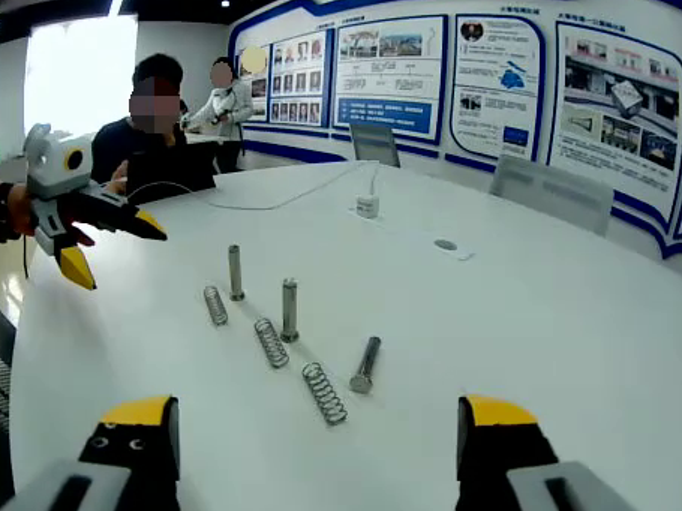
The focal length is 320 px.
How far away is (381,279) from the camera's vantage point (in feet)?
1.255

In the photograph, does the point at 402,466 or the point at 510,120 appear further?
the point at 510,120

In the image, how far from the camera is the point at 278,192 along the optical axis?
71.9 cm

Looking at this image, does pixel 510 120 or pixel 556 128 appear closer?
pixel 556 128

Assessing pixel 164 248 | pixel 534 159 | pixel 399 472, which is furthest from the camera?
pixel 534 159

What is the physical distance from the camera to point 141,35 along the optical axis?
299.7 centimetres

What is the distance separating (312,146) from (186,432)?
3.359 metres

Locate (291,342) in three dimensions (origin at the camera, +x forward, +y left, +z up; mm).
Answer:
(266, 42, -76)

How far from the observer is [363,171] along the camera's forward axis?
3.495ft

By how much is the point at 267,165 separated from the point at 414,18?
263.5 cm

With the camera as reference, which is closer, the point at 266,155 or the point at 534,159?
the point at 534,159

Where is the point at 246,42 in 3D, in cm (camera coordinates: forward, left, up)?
(364.2, 130.0, 306.1)

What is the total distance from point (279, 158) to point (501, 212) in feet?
11.081

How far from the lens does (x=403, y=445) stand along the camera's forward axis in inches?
7.04

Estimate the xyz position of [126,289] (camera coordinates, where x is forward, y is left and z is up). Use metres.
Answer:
(0.302, 0.245, -0.041)

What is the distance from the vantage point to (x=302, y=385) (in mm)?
222

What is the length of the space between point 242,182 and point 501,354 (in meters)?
0.739

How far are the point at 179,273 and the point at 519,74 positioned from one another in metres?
2.215

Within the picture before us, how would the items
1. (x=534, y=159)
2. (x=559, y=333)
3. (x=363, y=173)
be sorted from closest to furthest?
1. (x=559, y=333)
2. (x=363, y=173)
3. (x=534, y=159)

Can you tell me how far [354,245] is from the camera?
18.58 inches

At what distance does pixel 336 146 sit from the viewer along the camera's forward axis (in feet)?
9.845

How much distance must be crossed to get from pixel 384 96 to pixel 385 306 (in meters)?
2.547

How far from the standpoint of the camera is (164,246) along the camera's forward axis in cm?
41.7
